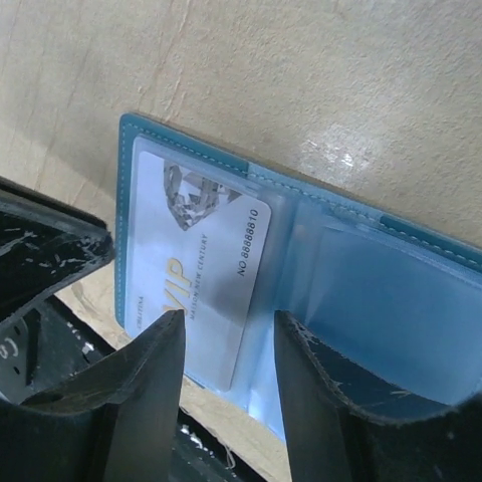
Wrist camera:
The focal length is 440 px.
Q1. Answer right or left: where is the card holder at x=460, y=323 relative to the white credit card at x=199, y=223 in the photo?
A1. Right.

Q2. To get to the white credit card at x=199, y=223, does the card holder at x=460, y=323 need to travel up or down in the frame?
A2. Up.

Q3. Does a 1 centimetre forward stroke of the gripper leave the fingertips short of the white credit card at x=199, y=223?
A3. Yes.

